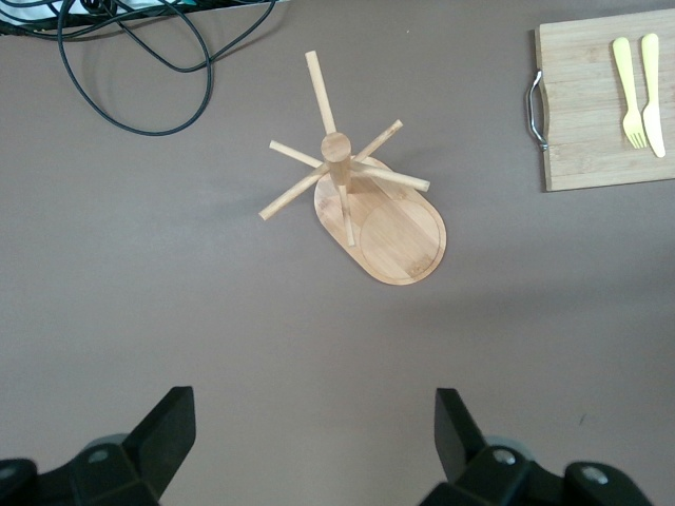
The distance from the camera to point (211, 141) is 24 inches.
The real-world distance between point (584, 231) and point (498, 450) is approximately 24 inches.
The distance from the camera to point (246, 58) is 24 inches.
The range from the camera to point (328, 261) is 25 inches.
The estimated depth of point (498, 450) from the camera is 4 inches.
